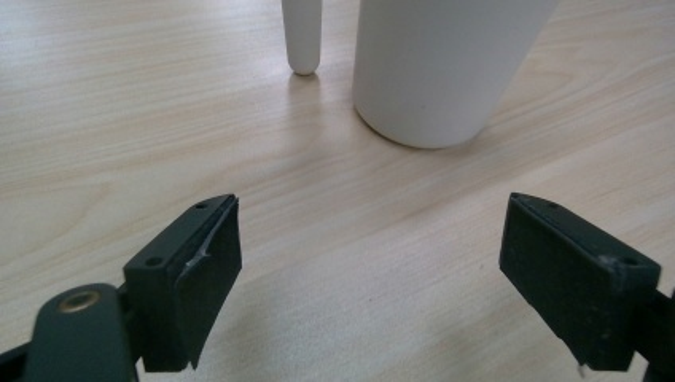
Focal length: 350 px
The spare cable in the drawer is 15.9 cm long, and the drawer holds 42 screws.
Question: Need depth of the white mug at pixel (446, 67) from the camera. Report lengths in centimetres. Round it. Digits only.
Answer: 13

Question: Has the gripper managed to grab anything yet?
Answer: No, there is nothing between its jaws.

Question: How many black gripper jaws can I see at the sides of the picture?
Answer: There are two black gripper jaws, one on each side.

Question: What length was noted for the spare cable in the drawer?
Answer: 15.9 cm

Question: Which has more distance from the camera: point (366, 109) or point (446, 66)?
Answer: point (366, 109)

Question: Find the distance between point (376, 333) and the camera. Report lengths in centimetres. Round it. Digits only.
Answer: 12

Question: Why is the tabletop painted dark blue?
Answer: It isn't; it's pale with a wood grain.

